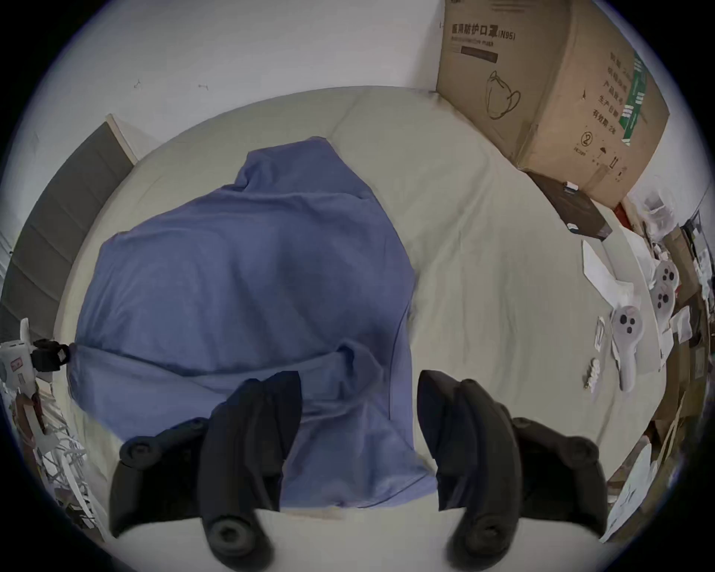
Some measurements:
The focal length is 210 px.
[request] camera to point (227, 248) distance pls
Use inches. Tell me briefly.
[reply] That's 8.7 inches.
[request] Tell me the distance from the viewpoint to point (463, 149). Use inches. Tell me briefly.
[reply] Point (463, 149) sits about 12.2 inches away.
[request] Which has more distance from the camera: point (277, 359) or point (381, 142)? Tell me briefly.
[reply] Point (381, 142) is further.
